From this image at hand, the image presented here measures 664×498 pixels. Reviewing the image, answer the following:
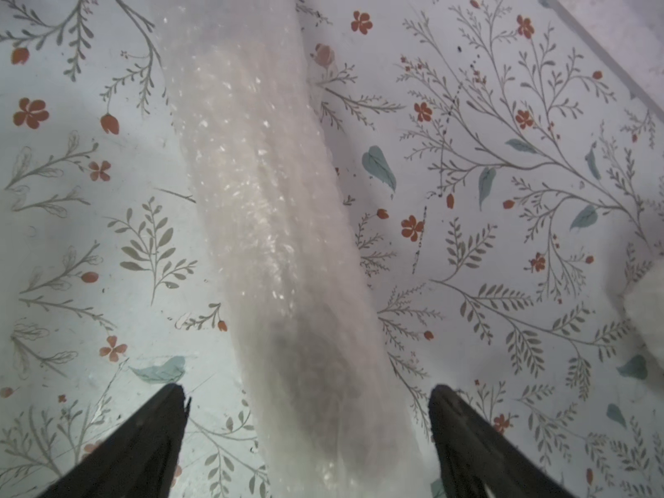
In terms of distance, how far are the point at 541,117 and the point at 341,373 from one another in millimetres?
257

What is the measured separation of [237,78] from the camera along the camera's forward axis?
4.55 inches

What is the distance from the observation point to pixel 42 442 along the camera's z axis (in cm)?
13.0

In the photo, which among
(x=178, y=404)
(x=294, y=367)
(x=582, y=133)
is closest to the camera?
(x=178, y=404)

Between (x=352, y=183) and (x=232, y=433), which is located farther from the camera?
(x=352, y=183)

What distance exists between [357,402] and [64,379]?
152 mm

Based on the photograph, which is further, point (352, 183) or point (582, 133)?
point (582, 133)

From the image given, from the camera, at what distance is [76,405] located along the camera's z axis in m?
0.136

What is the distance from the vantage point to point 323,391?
114 millimetres

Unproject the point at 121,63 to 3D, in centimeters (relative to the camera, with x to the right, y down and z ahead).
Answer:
(-12.6, -10.3, 15.3)

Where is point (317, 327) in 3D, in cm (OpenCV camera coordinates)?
(-0.6, 3.0, 11.6)

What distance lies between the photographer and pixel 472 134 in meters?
0.222

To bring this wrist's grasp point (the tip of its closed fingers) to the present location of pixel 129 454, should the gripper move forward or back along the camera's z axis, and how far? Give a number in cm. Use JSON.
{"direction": "back", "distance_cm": 3.1}

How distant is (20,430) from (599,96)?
463mm

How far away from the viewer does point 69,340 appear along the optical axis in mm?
137

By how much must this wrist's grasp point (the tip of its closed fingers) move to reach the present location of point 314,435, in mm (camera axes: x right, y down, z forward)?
(1, 20, 16)

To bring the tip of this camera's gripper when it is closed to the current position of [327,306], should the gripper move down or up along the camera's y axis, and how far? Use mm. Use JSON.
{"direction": "up", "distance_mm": 27}

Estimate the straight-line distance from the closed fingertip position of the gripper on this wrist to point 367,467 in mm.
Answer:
43

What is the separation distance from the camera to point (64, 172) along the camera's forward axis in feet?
0.462

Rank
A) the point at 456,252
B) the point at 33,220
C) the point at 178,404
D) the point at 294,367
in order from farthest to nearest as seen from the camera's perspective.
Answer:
1. the point at 456,252
2. the point at 33,220
3. the point at 294,367
4. the point at 178,404

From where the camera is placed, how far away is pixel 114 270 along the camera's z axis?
0.145m

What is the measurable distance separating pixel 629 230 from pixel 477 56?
0.621ft

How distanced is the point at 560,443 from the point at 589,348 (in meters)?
0.071

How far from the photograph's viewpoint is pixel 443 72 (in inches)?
8.61

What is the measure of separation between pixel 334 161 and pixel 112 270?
147 mm

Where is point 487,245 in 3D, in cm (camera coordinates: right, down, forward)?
(11.4, -0.2, 21.8)

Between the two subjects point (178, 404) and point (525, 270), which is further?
point (525, 270)
